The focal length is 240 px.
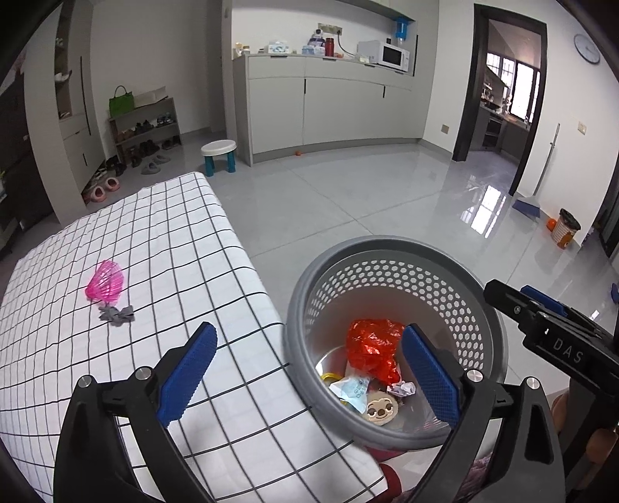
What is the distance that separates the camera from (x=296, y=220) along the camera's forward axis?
1.132m

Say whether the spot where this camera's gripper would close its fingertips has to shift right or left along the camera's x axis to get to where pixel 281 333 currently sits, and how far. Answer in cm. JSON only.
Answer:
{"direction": "left", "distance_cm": 2.8}

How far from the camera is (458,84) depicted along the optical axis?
1.595 meters

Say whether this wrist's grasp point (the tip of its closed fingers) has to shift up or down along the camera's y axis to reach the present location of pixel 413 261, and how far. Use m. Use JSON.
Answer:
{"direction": "up", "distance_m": 0.032}

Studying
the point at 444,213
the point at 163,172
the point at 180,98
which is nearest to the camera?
the point at 444,213

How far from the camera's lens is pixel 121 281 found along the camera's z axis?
0.874 feet

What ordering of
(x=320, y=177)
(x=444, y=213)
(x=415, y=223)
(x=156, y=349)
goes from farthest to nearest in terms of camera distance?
(x=320, y=177)
(x=444, y=213)
(x=415, y=223)
(x=156, y=349)

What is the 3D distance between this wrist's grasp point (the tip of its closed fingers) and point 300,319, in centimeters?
8.5

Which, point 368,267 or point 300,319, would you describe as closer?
point 300,319

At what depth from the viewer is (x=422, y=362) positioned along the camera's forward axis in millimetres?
86

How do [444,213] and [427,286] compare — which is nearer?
[427,286]

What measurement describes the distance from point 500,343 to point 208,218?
46.5cm

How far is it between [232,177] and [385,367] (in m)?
1.485

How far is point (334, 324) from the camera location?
374 millimetres

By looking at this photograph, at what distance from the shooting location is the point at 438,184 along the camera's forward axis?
1.566m

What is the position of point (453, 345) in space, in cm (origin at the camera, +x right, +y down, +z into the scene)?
(21.6, 13.0, 29.2)

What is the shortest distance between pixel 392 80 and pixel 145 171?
2.369 m

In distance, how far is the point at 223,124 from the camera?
251.6 cm

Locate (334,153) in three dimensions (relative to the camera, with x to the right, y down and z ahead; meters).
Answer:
(0.202, -0.885, 1.835)

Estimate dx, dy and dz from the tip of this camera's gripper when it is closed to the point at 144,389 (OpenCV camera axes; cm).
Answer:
(-5.3, 0.7, -7.6)

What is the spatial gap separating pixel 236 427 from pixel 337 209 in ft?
3.767

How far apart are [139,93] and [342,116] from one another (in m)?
2.278

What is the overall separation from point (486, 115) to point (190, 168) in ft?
13.072

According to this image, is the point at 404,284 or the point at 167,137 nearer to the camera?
the point at 404,284

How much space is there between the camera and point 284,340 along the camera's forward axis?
0.738ft

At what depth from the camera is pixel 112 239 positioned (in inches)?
13.20

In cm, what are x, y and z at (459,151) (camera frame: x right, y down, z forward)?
(163.4, -118.2, 202.2)
